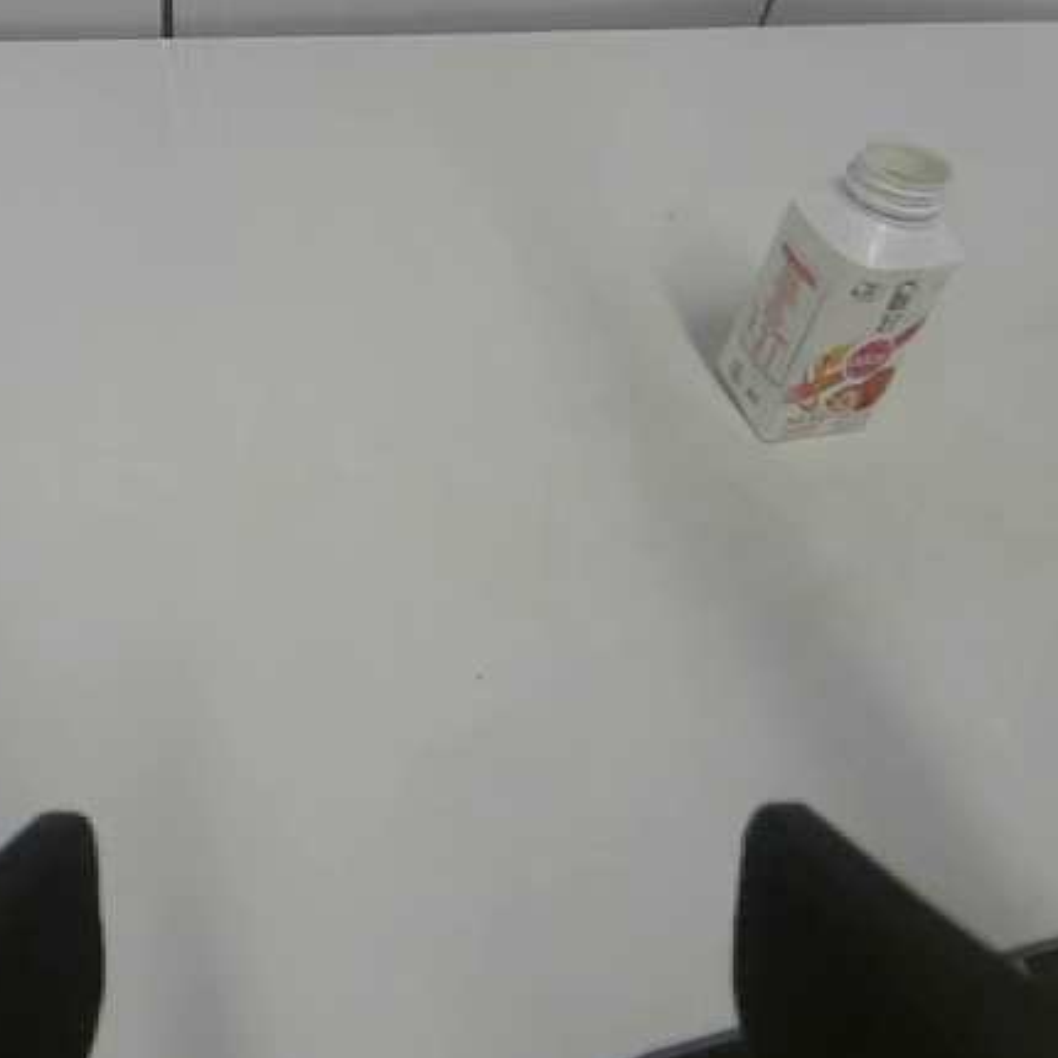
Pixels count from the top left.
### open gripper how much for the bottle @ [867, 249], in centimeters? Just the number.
5.8

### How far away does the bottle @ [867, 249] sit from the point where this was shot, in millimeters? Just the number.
412

